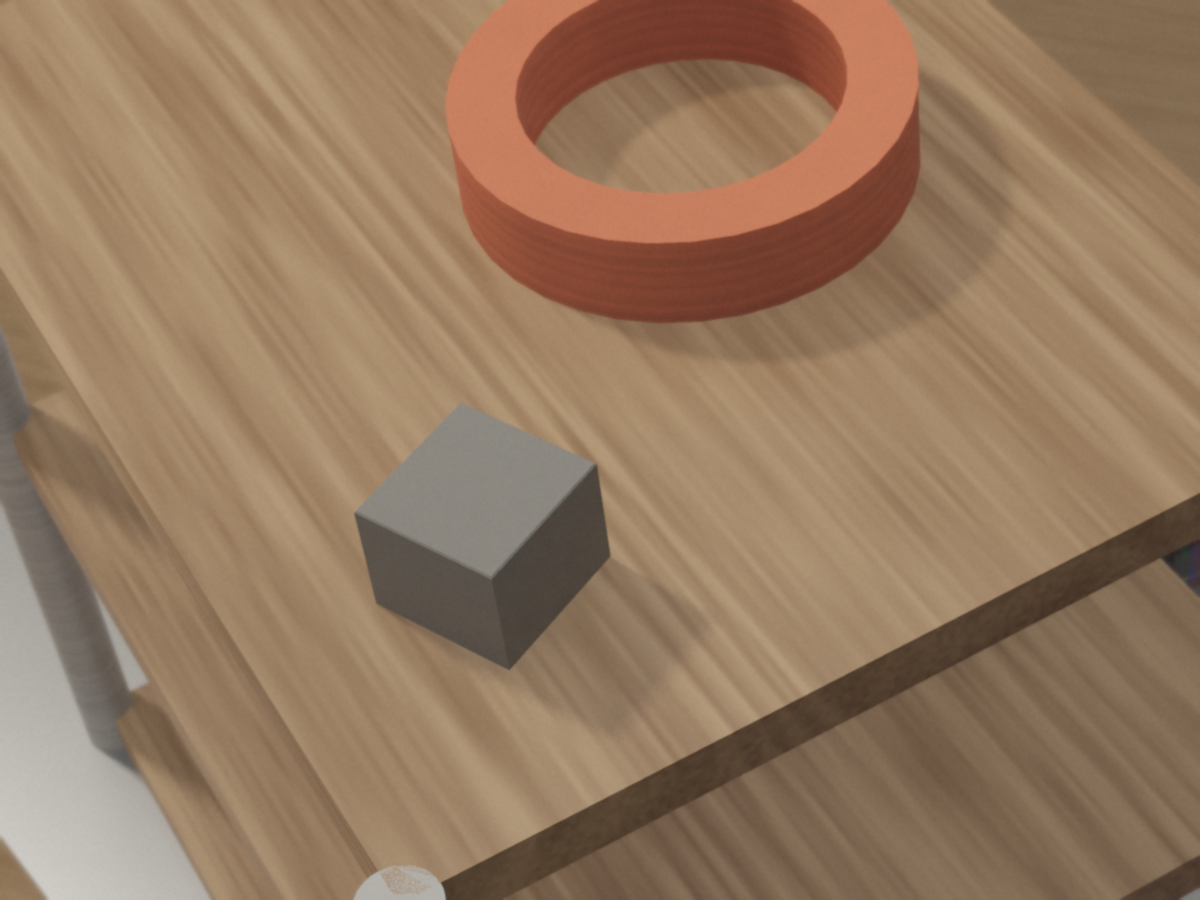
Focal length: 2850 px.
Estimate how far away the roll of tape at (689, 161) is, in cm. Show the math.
Physical size ≈ 10.5 cm
Endpoints: (454, 161), (919, 161)
Size in the image = 919 - 454 = 465 px
Depth = focal length × physical size / size in the image = 2850 × 10.5 / 465 = 64.4 cm
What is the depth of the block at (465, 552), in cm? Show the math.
Physical size ≈ 4.7 cm
Endpoints: (408, 618), (559, 447)
Size in the image = √((559 - 408)² + (618 - 447)²) = 228 px
Depth = focal length × physical size / size in the image = 2850 × 4.7 / 228 = 58.8 cm
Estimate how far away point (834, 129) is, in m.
0.632
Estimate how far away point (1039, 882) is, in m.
0.676
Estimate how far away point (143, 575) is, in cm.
77.4
